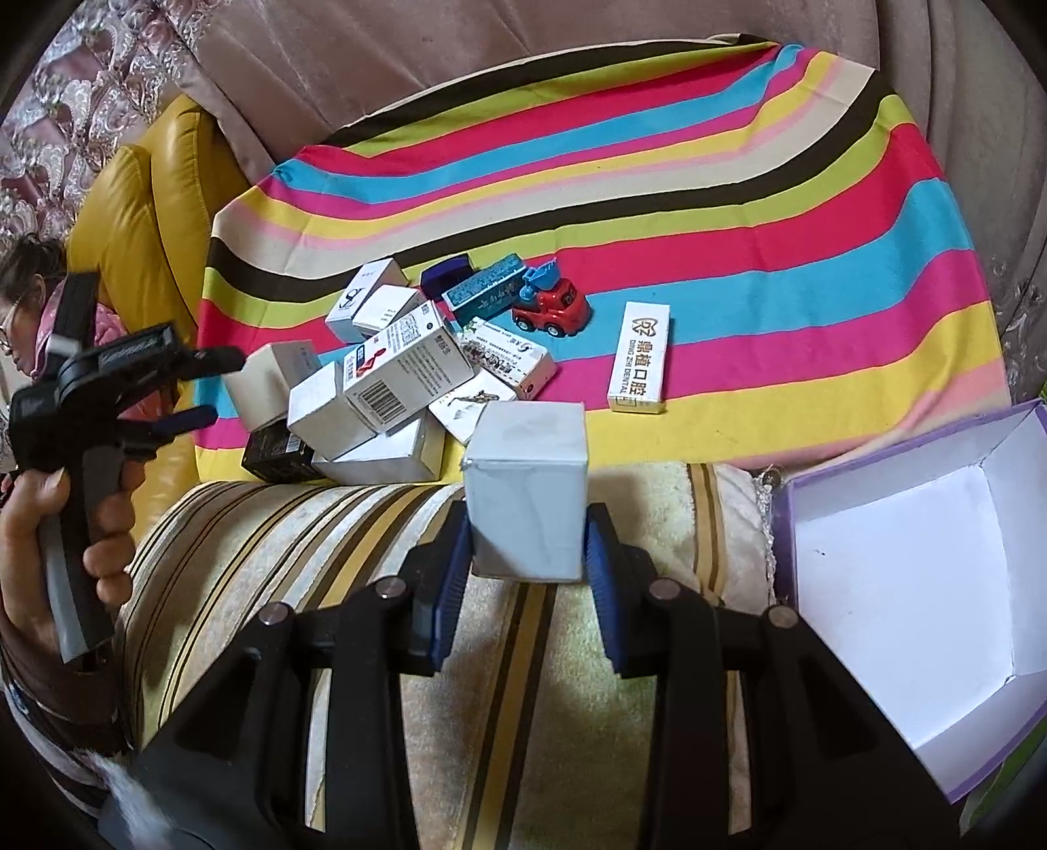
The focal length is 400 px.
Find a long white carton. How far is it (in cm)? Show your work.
Location: (638, 357)
Opposite edges: (615, 356), (665, 359)
Apparent span = sqrt((665 - 615)**2 + (359 - 356)**2) = 50 px
Physical span ~ 3.1 cm
Depth = focal length * physical span / apparent span = 400 * 3.1 / 50 = 24.8 cm
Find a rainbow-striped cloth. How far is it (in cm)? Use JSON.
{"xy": [753, 262], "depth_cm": 27.3}
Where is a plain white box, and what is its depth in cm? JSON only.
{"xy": [527, 471], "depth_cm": 10.5}
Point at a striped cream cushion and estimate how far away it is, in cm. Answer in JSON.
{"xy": [275, 543], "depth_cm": 18.1}
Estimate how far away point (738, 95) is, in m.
0.380
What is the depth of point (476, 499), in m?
0.109
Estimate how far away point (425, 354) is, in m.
0.211
